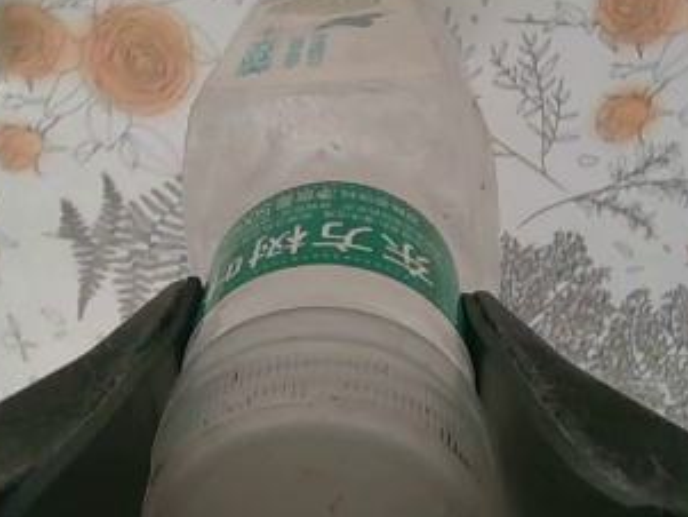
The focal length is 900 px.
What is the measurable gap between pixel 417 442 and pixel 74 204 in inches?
10.36

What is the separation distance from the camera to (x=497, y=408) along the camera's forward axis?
0.110 m

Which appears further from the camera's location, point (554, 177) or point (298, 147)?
point (554, 177)

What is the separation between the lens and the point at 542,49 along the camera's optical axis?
0.312 metres

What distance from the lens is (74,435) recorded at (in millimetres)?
84

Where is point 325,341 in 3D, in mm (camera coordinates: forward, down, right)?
(107, 10, -2)

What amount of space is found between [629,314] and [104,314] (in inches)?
8.06

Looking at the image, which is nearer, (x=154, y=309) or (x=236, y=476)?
(x=236, y=476)

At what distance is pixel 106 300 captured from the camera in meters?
0.350

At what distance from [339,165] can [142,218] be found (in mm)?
200

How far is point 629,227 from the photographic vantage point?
33.9cm

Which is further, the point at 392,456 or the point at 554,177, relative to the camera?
the point at 554,177

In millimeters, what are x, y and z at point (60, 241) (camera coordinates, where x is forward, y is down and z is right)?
(340, -7, -107)

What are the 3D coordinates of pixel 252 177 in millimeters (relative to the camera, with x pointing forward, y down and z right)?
(157, -14, -16)

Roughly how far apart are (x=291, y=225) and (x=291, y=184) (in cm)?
1.8

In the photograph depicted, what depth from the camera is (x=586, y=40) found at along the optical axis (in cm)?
31.1

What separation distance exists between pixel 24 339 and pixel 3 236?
4.4 centimetres

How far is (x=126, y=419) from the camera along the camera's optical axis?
0.096m

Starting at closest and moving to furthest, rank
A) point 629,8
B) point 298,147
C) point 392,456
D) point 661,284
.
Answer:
point 392,456 < point 298,147 < point 629,8 < point 661,284

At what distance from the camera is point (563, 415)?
91 millimetres

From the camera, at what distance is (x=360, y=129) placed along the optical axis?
15.7 centimetres

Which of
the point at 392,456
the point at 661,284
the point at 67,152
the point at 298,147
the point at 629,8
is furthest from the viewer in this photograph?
the point at 661,284

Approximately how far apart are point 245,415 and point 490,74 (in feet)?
0.786
